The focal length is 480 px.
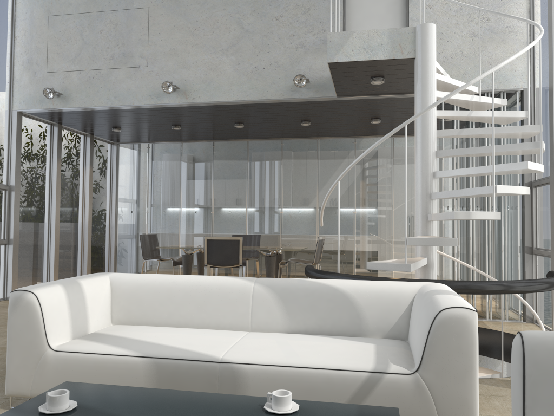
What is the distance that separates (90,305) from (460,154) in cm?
334

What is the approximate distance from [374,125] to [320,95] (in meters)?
1.93

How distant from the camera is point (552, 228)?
4.68 metres

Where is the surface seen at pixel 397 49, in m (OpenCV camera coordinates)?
(1.16, -1.53, 4.63)

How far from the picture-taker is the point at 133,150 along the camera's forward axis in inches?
373

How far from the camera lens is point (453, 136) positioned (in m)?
4.56

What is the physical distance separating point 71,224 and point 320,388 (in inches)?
276

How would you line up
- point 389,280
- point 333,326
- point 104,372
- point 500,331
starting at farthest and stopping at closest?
point 500,331, point 389,280, point 333,326, point 104,372

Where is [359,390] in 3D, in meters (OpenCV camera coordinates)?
(0.41, 0.90, 2.38)

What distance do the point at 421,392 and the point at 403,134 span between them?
6.58m

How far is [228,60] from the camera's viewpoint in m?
6.27

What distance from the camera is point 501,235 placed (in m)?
5.62

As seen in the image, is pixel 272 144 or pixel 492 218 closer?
pixel 492 218

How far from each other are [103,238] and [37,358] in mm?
6853

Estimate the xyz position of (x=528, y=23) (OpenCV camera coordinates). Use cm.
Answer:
(241, -177, 460)

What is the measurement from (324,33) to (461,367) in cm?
479

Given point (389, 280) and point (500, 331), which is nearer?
point (389, 280)

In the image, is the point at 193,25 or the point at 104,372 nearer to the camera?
the point at 104,372

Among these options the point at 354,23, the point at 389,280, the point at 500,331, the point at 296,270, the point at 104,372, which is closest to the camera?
the point at 104,372

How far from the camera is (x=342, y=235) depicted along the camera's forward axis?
8.63 meters

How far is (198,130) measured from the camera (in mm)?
8225

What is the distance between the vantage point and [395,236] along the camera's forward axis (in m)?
8.48

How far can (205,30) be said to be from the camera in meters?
6.35
